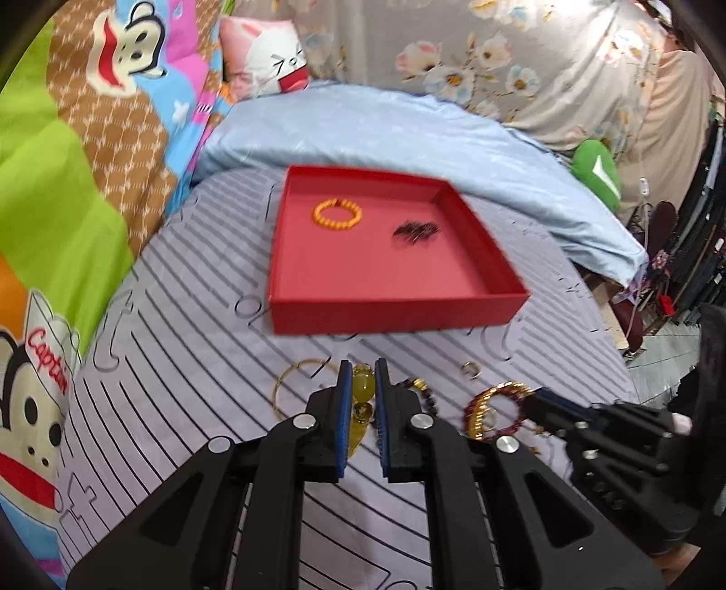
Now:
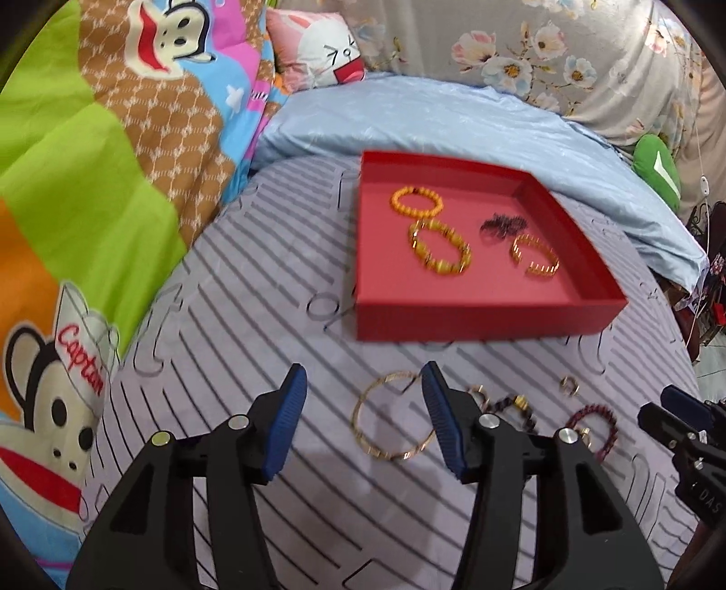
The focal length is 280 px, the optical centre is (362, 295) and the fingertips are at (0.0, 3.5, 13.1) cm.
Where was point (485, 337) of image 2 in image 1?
[388, 329]
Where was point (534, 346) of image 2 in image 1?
[434, 335]
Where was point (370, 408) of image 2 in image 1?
[286, 389]
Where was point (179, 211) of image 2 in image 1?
[128, 224]
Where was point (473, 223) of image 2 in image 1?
[387, 229]
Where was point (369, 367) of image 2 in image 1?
[285, 356]
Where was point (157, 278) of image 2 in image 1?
[110, 286]
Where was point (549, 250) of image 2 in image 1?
[460, 251]
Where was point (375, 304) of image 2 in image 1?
[287, 302]
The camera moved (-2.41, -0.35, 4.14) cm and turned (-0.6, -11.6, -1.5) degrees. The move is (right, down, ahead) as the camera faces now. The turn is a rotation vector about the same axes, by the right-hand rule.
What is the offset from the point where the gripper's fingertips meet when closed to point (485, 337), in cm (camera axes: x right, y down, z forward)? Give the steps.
Match in image 1: (388, 329)
Lens distortion: too large to triangulate
Depth by eye ≈ 19.5 cm
Right of the camera ≈ 9.3 cm
Down from the camera ≈ 3.2 cm
Offset = (right, down, depth) - fingertips = (9.3, 3.2, 19.5) - (0.0, 3.5, 13.1) = (9.3, -0.3, 6.4) cm
Between the fingers? no
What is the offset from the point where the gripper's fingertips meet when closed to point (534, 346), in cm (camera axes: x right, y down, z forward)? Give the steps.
Match in image 1: (434, 335)
Lens distortion: too large to triangulate
Depth by eye ≈ 19.9 cm
Right of the camera ≈ 14.4 cm
Down from the camera ≈ 4.2 cm
Offset = (right, down, depth) - fingertips = (14.4, 4.2, 19.9) - (0.0, 3.5, 13.1) = (14.4, 0.7, 6.8) cm
Between the fingers? no
